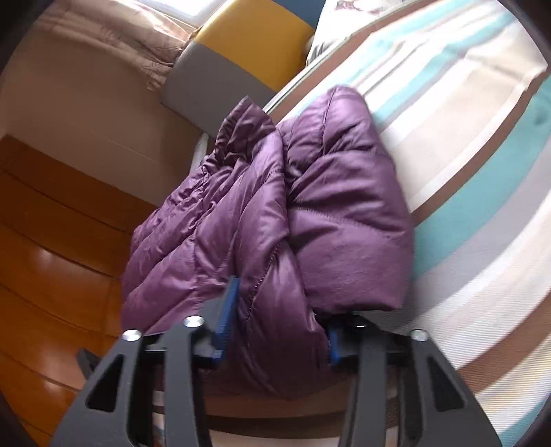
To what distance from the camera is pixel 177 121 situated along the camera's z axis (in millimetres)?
1135

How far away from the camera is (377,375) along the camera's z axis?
48 mm

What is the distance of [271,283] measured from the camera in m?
0.087

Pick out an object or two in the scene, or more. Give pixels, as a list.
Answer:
- orange wooden floor (58,240)

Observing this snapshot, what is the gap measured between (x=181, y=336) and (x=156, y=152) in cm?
154.9

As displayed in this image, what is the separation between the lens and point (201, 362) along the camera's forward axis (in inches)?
2.46

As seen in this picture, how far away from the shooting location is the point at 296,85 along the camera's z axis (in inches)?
9.77

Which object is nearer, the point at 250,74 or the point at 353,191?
the point at 353,191

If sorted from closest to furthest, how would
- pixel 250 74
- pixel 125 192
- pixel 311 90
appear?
pixel 311 90, pixel 250 74, pixel 125 192

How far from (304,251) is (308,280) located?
1.3 cm

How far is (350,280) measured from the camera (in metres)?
0.077

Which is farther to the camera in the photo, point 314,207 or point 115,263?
point 115,263

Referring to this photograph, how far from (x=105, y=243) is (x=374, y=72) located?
1631mm

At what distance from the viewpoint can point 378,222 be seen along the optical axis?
0.081 m

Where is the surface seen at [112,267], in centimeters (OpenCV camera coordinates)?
(-107.1, 24.8, 110.3)

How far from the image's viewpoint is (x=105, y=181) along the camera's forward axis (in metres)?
1.330

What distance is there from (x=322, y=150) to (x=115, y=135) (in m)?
1.612

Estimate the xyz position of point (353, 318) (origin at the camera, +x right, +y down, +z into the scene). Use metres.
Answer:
(0.035, 0.039, 0.082)
